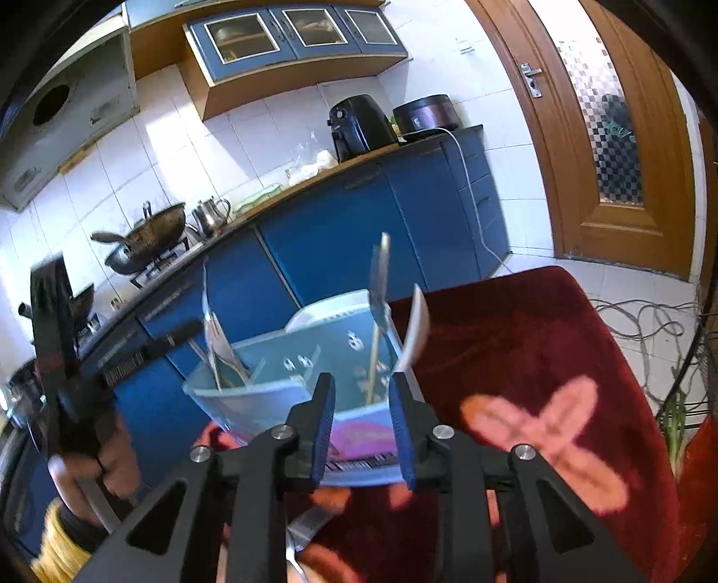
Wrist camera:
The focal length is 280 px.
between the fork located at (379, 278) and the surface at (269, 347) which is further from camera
the surface at (269, 347)

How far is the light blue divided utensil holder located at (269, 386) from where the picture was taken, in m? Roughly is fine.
0.16m

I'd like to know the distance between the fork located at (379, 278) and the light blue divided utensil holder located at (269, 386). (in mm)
96mm

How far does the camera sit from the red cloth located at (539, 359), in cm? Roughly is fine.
24cm

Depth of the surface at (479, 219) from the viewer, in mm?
1209mm

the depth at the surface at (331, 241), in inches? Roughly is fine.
31in

